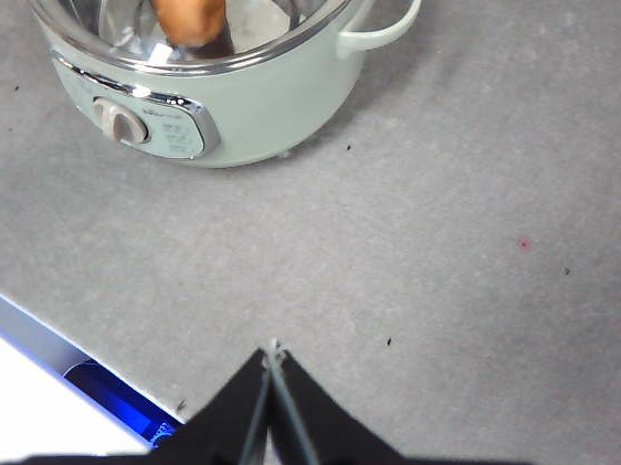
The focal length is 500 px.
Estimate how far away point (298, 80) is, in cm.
33.2
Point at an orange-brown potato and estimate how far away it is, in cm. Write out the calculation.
Location: (192, 22)
Opposite edges: (160, 23), (223, 23)
Apparent size = 223 - 160 = 63 px
Actual size ≈ 4.7 cm
Depth = focal length * actual size / apparent size = 500 * 4.7 / 63 = 37.3 cm
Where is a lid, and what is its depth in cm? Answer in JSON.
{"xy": [172, 38], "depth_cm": 37.6}
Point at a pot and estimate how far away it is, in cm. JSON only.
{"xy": [234, 99], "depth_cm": 32.3}
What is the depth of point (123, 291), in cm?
39.8
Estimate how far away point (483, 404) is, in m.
0.363
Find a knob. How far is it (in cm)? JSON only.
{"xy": [118, 122], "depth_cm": 33.3}
